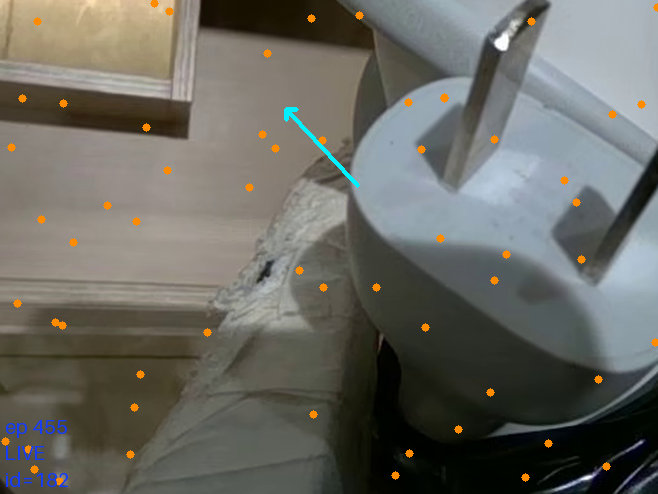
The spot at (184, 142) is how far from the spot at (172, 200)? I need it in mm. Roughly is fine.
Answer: Best guess: 59 millimeters.
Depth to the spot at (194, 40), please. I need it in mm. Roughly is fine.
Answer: 780 millimeters from the camera.
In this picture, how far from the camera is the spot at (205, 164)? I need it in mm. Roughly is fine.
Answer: The camera is 894 millimeters from the spot at (205, 164).
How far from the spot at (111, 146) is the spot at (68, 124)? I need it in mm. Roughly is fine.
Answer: About 43 millimeters.
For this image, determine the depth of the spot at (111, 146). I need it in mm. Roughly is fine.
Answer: The spot at (111, 146) sits about 873 millimeters away.
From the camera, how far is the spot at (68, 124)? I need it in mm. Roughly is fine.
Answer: Somewhere near 860 millimeters.
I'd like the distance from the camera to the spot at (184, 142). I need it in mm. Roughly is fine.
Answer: Maybe 889 millimeters.
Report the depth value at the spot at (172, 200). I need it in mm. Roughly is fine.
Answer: Somewhere near 886 millimeters.
